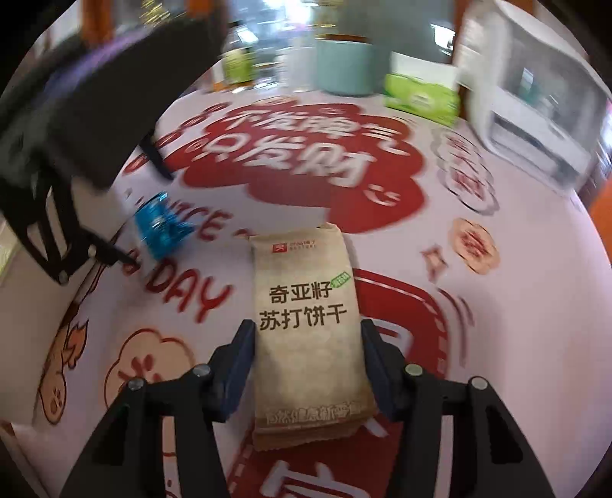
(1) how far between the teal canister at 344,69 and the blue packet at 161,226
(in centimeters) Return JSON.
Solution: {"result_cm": 41.7}
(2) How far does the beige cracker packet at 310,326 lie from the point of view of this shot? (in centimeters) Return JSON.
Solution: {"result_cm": 12.1}
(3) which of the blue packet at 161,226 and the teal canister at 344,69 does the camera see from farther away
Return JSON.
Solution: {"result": "teal canister"}
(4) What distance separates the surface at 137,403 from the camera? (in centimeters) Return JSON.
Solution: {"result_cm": 5.0}
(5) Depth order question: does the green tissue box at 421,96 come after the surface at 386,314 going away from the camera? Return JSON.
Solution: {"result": true}
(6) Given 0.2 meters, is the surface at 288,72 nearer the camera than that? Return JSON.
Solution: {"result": false}
